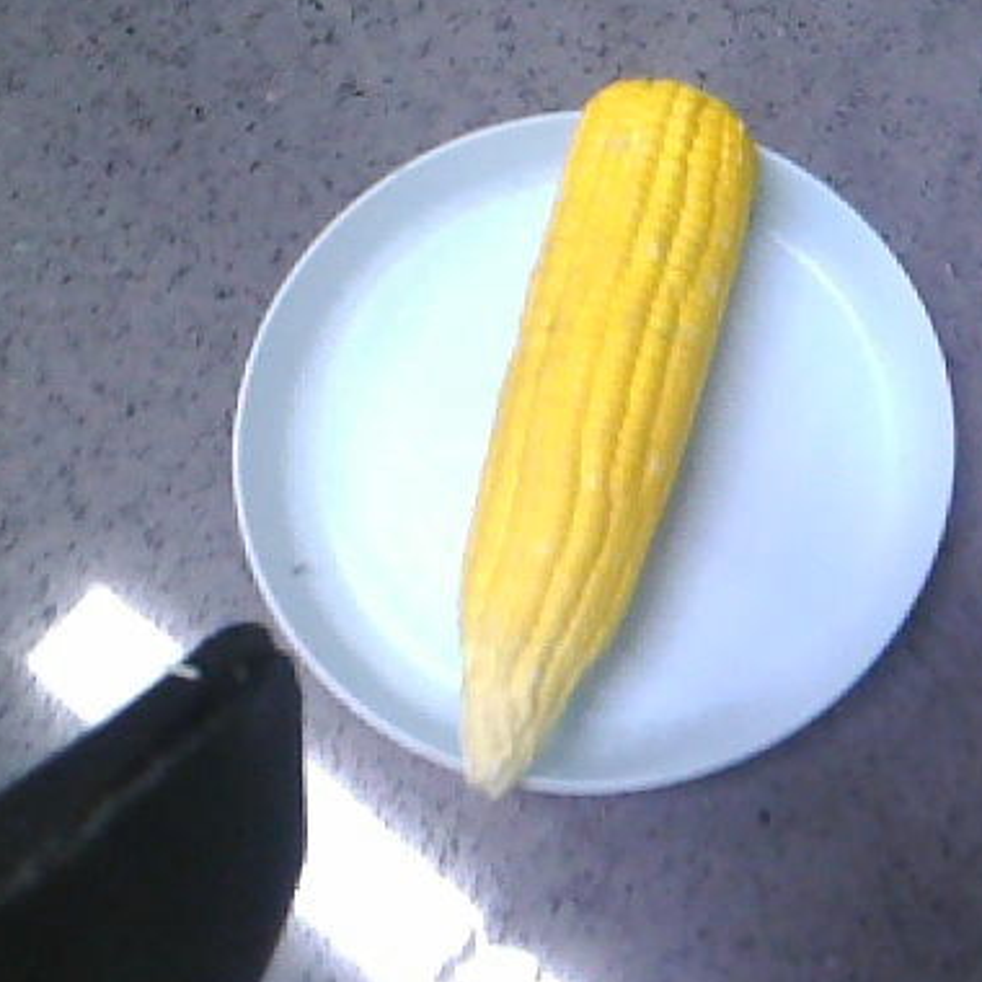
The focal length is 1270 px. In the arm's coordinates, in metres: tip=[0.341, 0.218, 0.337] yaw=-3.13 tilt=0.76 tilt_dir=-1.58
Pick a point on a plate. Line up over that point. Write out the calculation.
Plate: pixel (799, 536)
Spot straight below the gripper: (695, 828)
Error right in the picture ≈ 0.029 m
Error up in the picture ≈ 0.071 m
Picture right, in the arm's axes = (cos(yaw), sin(yaw)) = (cos(-3.13), sin(-3.13)) = (-1.000, -0.012)
Picture up, in the arm's axes = (-sin(yaw), cos(yaw)) = (0.012, -1.000)
Move = error right × picture right + error up × picture up = 0.029 × (-1.000, -0.012) + 0.071 × (0.012, -1.000) = (-0.028, -0.071) m
New position = tip + move = (0.341, 0.218) + (-0.028, -0.071) = (0.313, 0.147) m
Distance to move = √((-0.028)² + (-0.071)²) = 0.076 m
Lined up to begin with (within 0.02 m)? 0.076 ≥ 0.02, so no
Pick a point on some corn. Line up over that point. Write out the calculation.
Corn: pixel (639, 259)
Spot straight below the gripper: (695, 828)
Error right in the picture ≈ -0.012 m
Error up in the picture ≈ 0.125 m
Picture right, in the arm's axes = (cos(yaw), sin(yaw)) = (cos(-3.13), sin(-3.13)) = (-1.000, -0.012)
Picture up, in the arm's axes = (-sin(yaw), cos(yaw)) = (0.012, -1.000)
Move = error right × picture right + error up × picture up = -0.012 × (-1.000, -0.012) + 0.125 × (0.012, -1.000) = (0.013, -0.125) m
New position = tip + move = (0.341, 0.218) + (0.013, -0.125) = (0.354, 0.093) m
Distance to move = √(0.013² + (-0.125)²) = 0.126 m
Lined up to begin with (within 0.02 m)? 0.126 ≥ 0.02, so no
